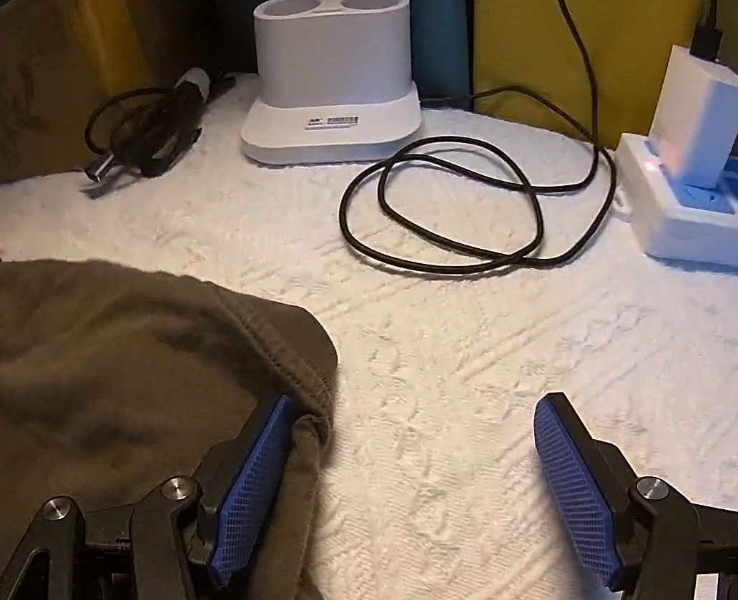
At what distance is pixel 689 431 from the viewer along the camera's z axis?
11.8cm

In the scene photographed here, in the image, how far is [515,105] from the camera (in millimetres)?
247

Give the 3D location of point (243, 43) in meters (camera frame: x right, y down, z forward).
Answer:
(-0.097, -0.187, 0.280)

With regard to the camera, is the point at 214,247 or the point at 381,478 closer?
the point at 381,478

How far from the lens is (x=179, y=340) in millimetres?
127

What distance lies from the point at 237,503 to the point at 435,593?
62mm

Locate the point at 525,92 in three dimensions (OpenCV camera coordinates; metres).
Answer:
(0.094, -0.127, 0.238)

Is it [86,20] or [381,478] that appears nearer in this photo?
[381,478]

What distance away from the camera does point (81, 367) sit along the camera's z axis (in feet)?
0.382

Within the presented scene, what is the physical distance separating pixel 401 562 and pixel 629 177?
19.6 centimetres

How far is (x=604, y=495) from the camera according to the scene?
70 mm

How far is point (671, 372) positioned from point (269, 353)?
0.139 metres

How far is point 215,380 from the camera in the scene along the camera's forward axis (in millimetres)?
124

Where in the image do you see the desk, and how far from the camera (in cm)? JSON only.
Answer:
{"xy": [633, 371], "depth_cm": 13.7}

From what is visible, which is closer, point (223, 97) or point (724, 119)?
point (724, 119)

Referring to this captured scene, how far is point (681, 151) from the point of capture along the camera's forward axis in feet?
0.513

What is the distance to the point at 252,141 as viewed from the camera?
0.225 m

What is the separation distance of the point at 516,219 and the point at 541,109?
10.3cm
